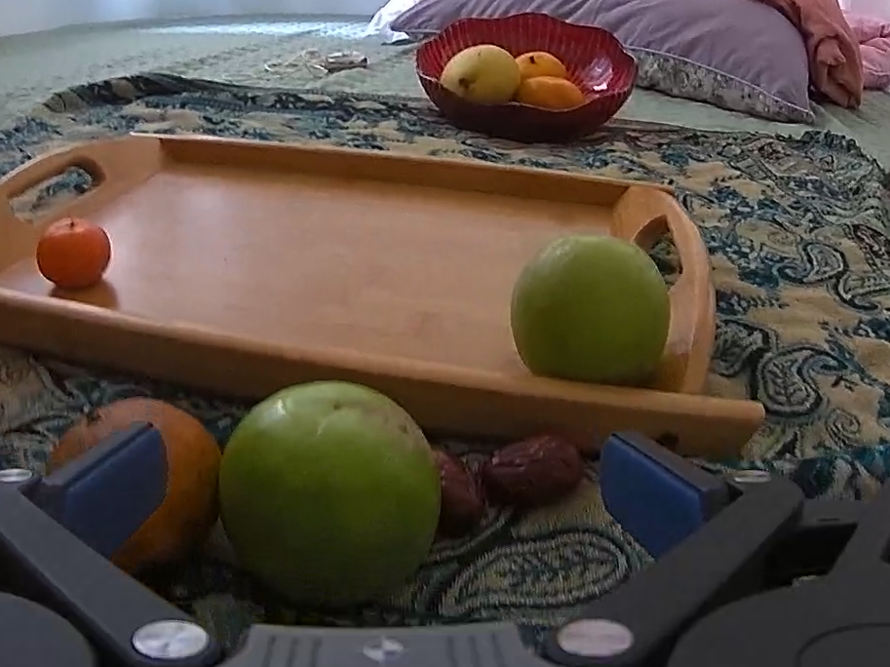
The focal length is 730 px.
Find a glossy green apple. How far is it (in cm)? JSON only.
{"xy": [329, 492], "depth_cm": 15.9}
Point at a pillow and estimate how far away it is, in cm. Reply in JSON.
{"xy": [628, 0], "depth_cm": 98.5}
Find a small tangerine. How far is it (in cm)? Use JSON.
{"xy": [73, 251], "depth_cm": 30.9}
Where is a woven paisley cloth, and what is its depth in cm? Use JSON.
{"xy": [882, 336], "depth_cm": 30.1}
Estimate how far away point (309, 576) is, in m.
0.160
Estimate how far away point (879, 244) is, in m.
0.405
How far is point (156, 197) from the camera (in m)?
0.436
